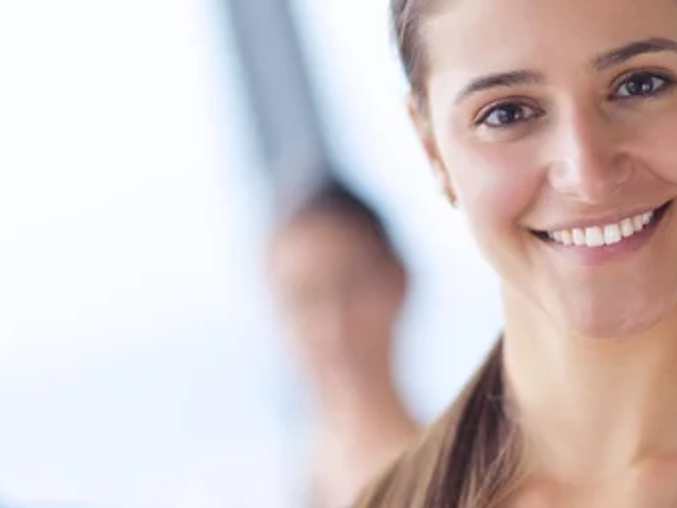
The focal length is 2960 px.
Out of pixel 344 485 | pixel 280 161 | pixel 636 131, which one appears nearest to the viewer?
pixel 636 131

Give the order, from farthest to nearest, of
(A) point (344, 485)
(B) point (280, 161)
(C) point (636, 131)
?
(B) point (280, 161) → (A) point (344, 485) → (C) point (636, 131)

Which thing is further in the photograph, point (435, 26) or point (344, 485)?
point (344, 485)

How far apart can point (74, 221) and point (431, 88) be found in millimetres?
2386

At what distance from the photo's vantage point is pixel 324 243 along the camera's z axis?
3.72 meters

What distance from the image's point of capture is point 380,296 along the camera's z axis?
3.71m

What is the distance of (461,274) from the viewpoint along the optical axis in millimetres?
4321

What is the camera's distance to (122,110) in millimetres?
4197

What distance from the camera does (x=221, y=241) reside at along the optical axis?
4.25 m

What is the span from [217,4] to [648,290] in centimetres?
273

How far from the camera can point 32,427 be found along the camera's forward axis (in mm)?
4089

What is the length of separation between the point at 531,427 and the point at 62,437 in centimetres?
231

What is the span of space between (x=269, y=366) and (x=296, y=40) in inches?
20.4

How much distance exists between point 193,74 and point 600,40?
268cm

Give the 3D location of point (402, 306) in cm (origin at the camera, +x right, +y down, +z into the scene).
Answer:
(8, 7, 378)

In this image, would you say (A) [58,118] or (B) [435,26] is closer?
(B) [435,26]

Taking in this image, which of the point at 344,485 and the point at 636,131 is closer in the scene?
the point at 636,131

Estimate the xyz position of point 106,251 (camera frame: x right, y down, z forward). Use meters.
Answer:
(-0.33, 0.00, 4.16)

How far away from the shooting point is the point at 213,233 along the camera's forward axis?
4254 mm

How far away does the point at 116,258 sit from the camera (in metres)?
4.16

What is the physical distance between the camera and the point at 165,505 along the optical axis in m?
4.16

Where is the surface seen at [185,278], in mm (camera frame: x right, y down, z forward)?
(-219, 36, 4243)

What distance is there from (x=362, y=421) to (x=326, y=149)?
0.77 meters
